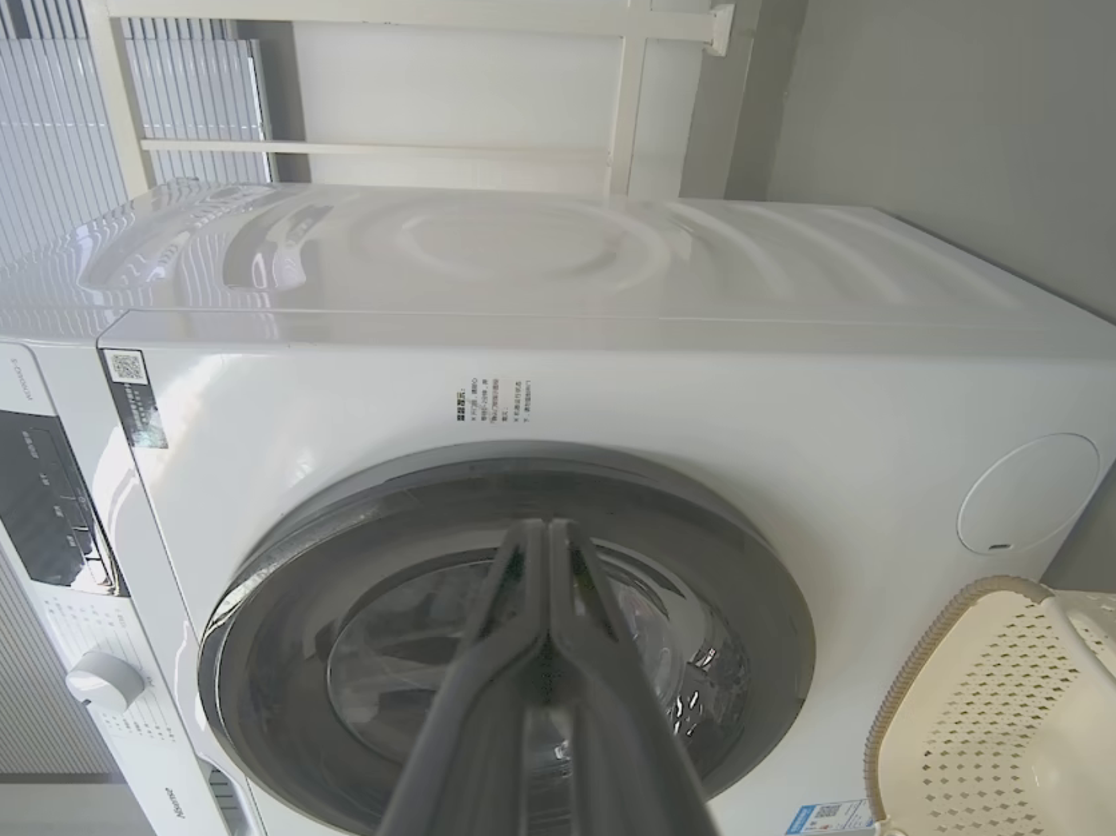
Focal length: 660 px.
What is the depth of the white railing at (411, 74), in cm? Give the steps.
Real span ≈ 87.7 cm
Opposite edges: (98, 74), (642, 74)
Span in the image = 642 − 98 = 544 px
Distance = focal length × real span / span in the image = 660 × 87.7 / 544 = 106.4 cm
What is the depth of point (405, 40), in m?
1.10
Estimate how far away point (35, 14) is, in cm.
109.2
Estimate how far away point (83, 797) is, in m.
2.15
